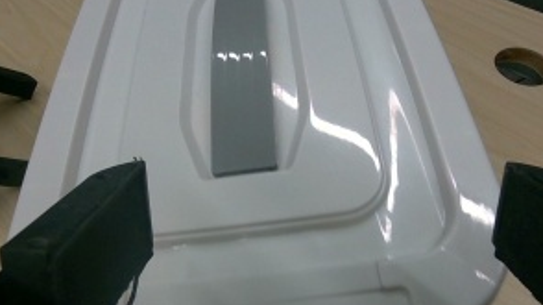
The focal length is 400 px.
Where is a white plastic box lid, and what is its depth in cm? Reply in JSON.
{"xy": [322, 259], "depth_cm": 14.1}
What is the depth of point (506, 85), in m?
0.34
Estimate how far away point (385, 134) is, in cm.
16.9
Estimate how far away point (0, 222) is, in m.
0.29
